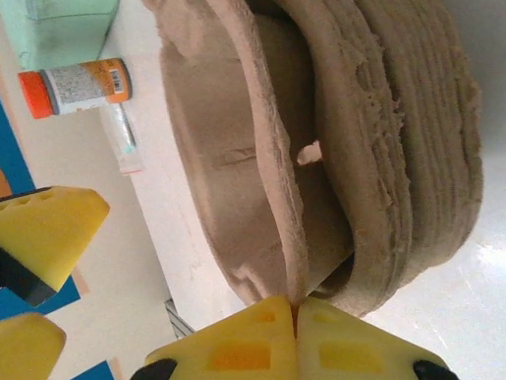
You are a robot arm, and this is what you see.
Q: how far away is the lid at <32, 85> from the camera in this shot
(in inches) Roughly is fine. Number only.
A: 16
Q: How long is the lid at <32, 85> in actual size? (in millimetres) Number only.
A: 49
